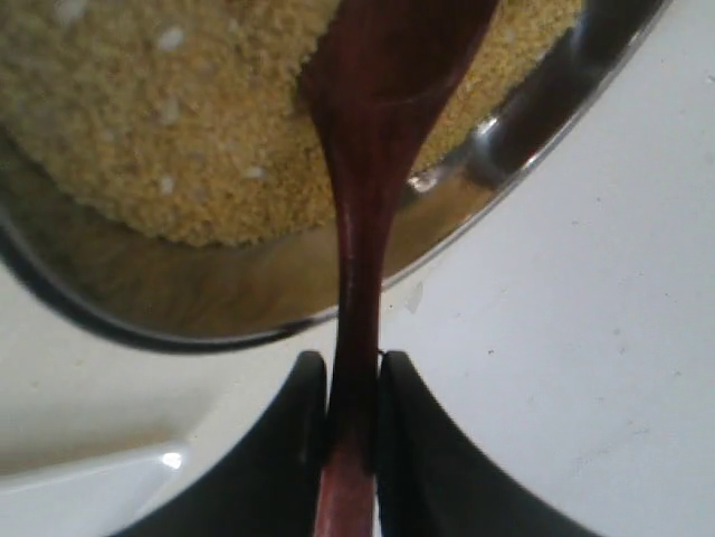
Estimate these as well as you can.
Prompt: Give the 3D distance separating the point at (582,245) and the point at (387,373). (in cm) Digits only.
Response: 27.3

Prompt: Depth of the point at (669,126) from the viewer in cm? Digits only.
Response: 32.6

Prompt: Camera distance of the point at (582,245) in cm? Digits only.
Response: 34.2

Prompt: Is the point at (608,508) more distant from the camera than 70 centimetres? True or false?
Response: false

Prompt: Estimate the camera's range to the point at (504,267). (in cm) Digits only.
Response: 36.3

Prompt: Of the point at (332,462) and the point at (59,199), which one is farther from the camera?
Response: point at (332,462)

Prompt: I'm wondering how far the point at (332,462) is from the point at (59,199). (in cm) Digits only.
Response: 6.5

